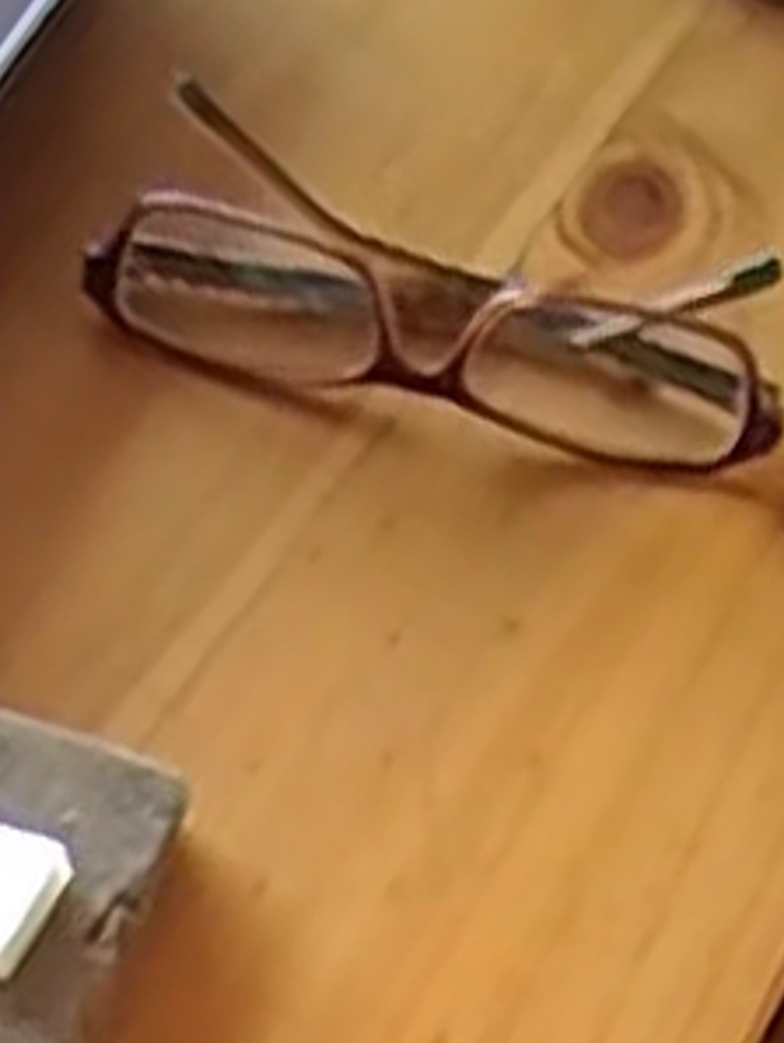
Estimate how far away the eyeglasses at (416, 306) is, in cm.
45.1
